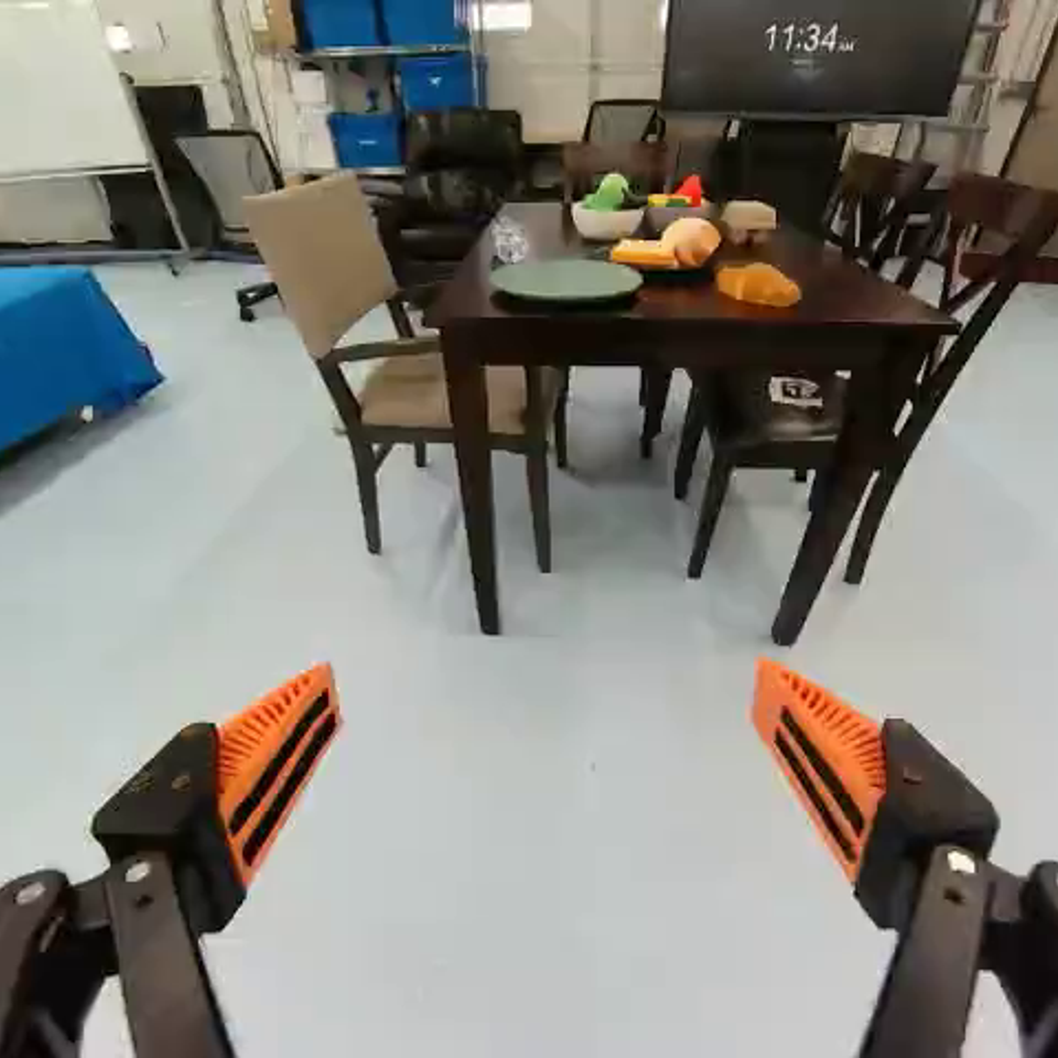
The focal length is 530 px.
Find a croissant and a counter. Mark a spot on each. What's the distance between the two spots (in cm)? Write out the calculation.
Croissant: pixel (761, 285), depth ≈ 76.7 cm
Counter: pixel (834, 331), depth ≈ 74.0 cm
Difference in the image plane ≈ 12.1 cm
Depth difference = 76.7 - 74.0 = 2.7 cm
Distance = sqrt(difference in the image plane^2 + depth difference^2) = sqrt(12.1^2 + 2.7^2) = 12.4 cm
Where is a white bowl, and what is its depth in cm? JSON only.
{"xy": [607, 225], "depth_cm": 111.3}
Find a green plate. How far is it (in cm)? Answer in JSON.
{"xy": [565, 281], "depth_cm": 86.8}
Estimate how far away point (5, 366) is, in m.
1.598
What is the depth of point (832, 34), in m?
2.938
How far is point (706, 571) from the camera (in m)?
1.332
